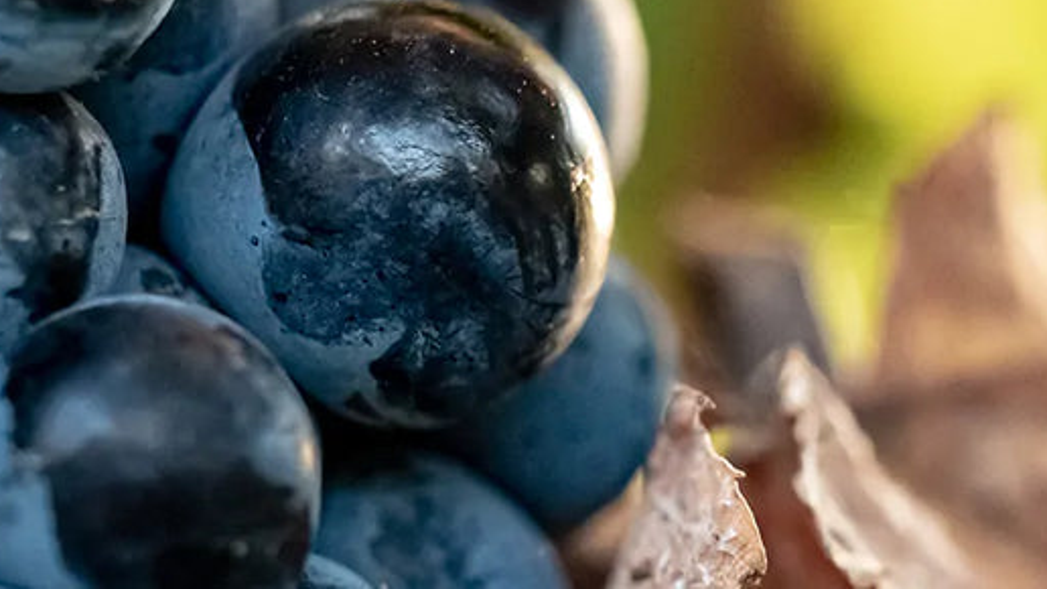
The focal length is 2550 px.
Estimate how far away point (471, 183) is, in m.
0.08
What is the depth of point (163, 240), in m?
0.09
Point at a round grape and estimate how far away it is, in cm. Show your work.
Location: (394, 206)
Endpoints: (189, 135), (599, 281)
Apparent span = sqrt((599 - 189)^2 + (281 - 135)^2) = 435 px
Physical span ≈ 1.4 cm
Distance from the camera = focal length * physical span / apparent span = 2550 * 1.4 / 435 = 8.2 cm
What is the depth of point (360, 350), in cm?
8.5
